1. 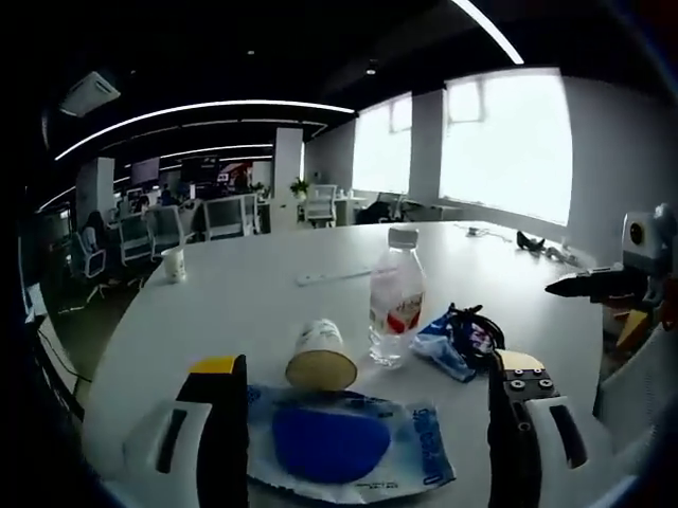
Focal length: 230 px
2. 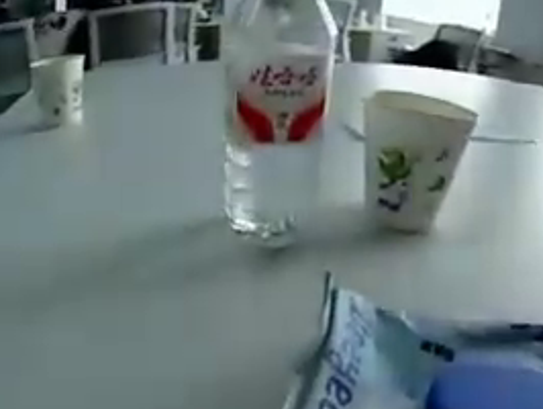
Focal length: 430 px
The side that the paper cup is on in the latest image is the right.
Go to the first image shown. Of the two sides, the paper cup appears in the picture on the left.
